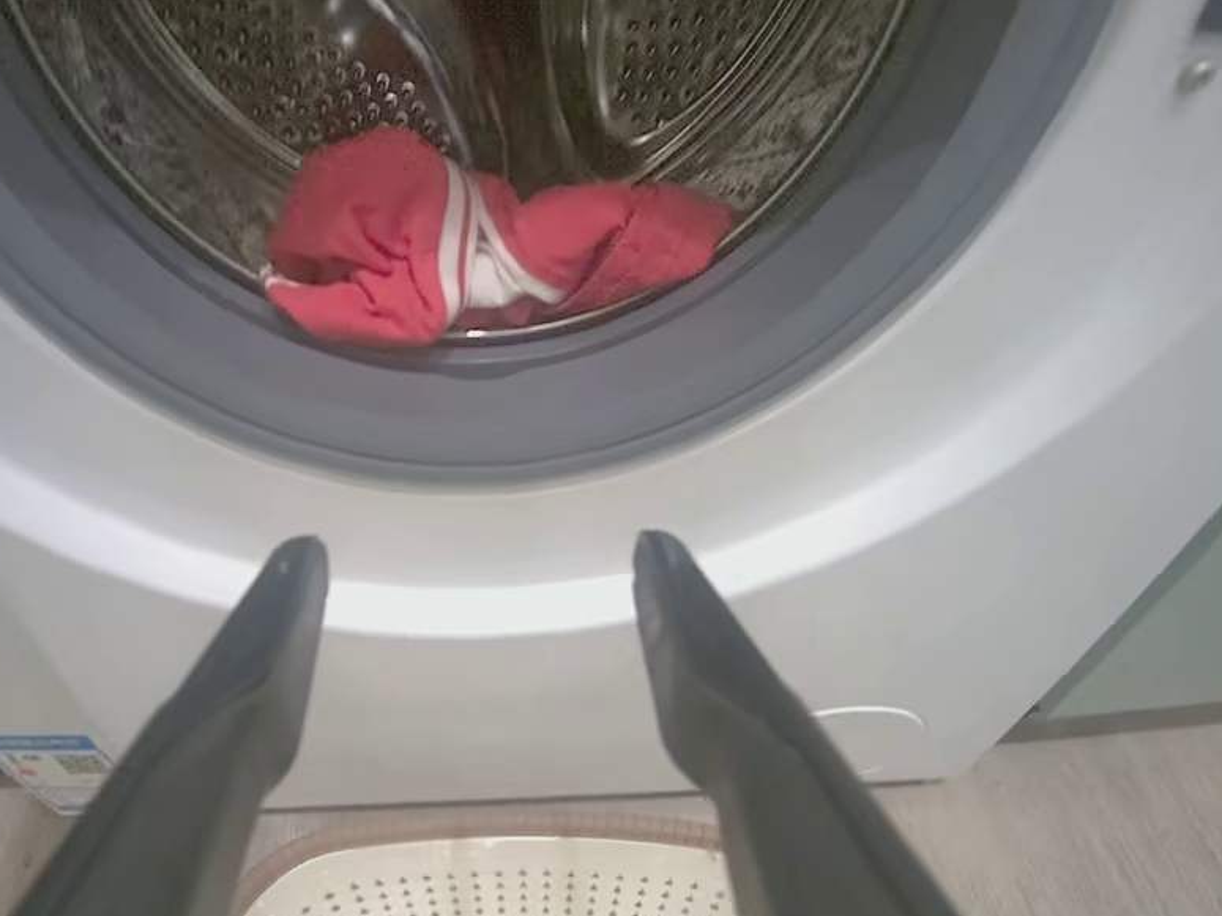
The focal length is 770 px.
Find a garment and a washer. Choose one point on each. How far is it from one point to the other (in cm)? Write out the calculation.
Garment: pixel (410, 246), depth ≈ 33.5 cm
Washer: pixel (956, 396), depth ≈ 29.4 cm
Gap in the image plane ≈ 22.6 cm
Depth gap = 33.5 - 29.4 = 4.1 cm
Straight-line distance = sqrt(gap in the image plane^2 + depth gap^2) = sqrt(22.6^2 + 4.1^2) = 23.0 cm
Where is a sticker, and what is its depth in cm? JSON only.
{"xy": [52, 763], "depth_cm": 47.3}
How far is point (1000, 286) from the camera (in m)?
0.262
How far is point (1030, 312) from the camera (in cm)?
26.8
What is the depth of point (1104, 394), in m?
0.271
